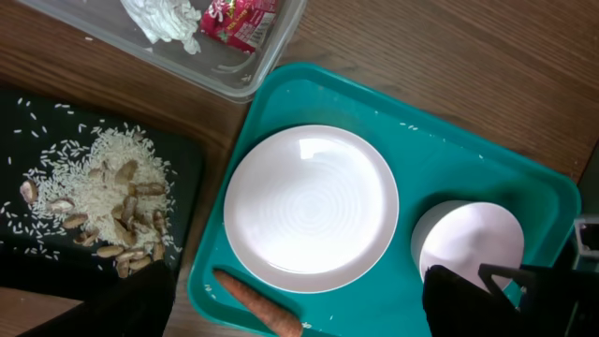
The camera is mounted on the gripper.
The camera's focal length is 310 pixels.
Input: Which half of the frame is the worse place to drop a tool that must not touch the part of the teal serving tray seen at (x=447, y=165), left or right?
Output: right
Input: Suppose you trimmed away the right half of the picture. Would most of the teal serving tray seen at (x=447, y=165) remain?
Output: no
